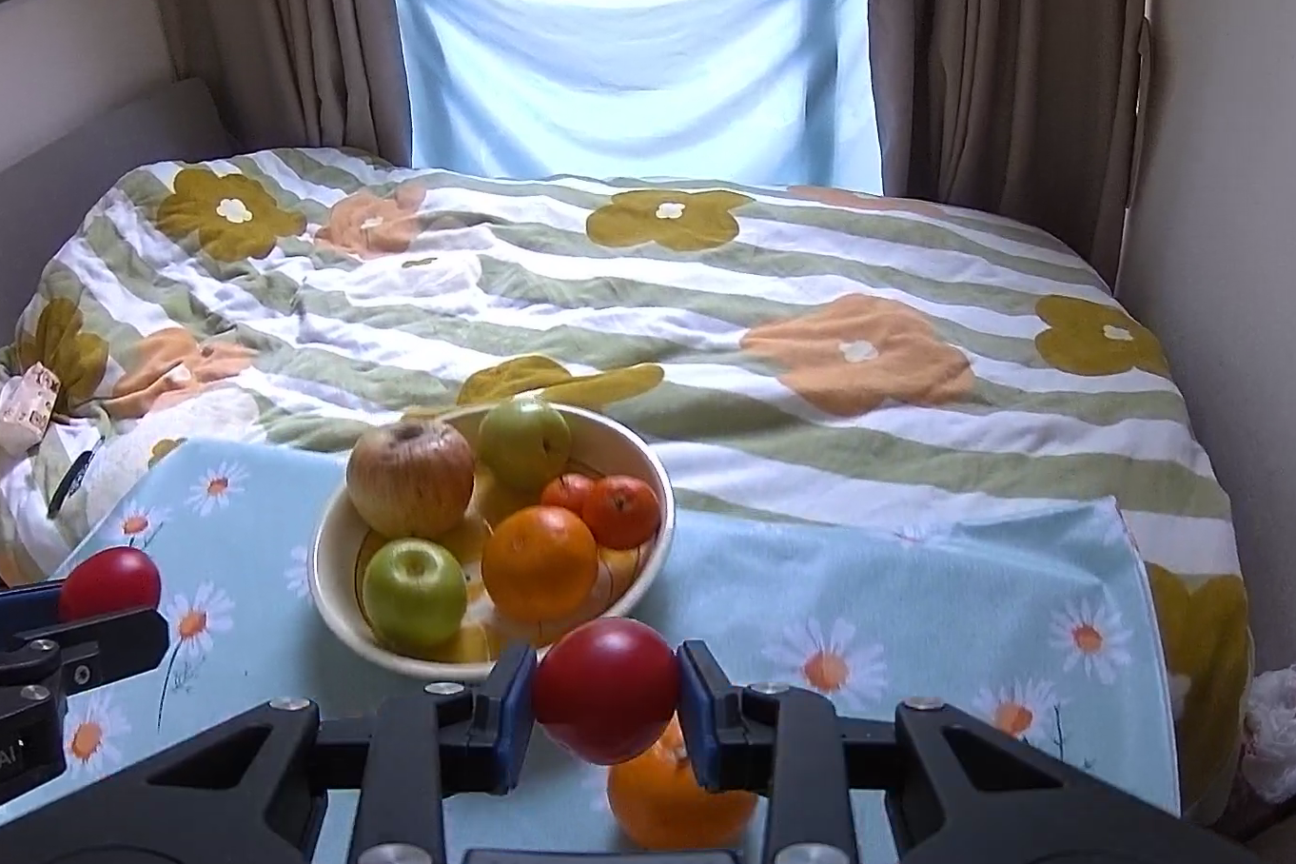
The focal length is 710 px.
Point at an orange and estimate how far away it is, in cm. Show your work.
Position in the image: (540, 554)
Endpoints: (481, 563), (598, 563)
Span in the image = 598 - 481 = 117 px
Actual span ~ 5.8 cm
Distance from the camera = focal length * actual span / span in the image = 710 * 5.8 / 117 = 35.2 cm
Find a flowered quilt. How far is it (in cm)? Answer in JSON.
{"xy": [815, 352], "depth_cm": 83.5}
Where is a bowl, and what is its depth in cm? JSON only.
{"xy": [603, 447], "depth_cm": 42.6}
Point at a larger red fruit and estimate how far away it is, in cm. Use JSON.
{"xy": [117, 579], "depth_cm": 17.1}
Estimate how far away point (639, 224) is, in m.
1.126
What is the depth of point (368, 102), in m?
1.515
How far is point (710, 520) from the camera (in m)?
0.413
